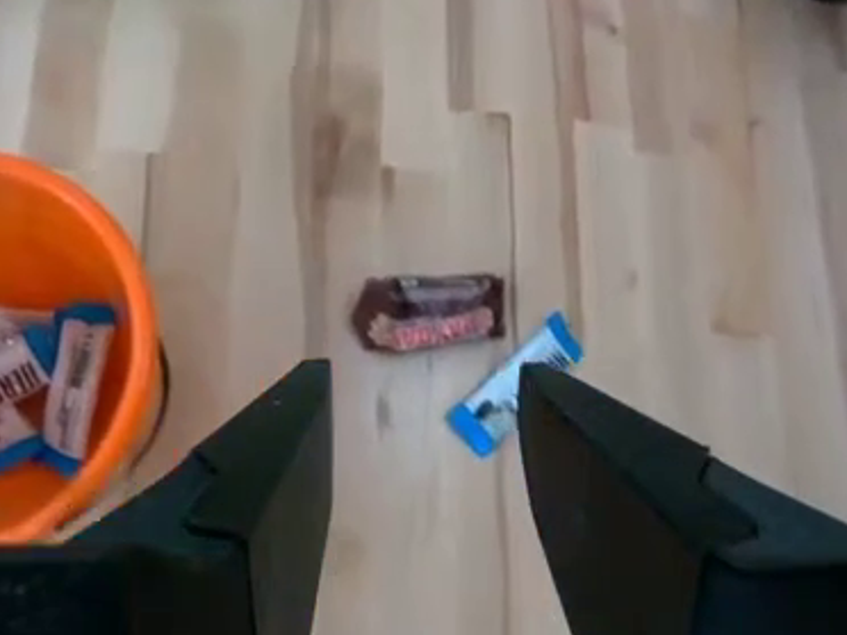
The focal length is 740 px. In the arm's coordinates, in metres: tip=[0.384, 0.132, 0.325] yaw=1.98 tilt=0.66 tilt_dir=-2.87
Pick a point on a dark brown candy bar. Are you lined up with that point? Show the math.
Dark brown candy bar: pixel (417, 312)
Going straight down, the gripper lands at: (323, 466)
Error right in the image ≈ 0.054 m
Error up in the image ≈ 0.087 m
Image right, in the arm's axes = (cos(yaw), sin(yaw)) = (cos(1.98), sin(1.98)) = (-0.398, 0.917)
Image up, in the arm's axes = (-sin(yaw), cos(yaw)) = (-0.917, -0.398)
Move = error right × image right + error up × image up = 0.054 × (-0.398, 0.917) + 0.087 × (-0.917, -0.398) = (-0.101, 0.015) m
New position = tip + move = (0.384, 0.132) + (-0.101, 0.015) = (0.283, 0.147) m
Distance to move = √((-0.101)² + 0.015²) = 0.102 m
Lined up (within 0.02 m)? 0.102 ≥ 0.02, so no
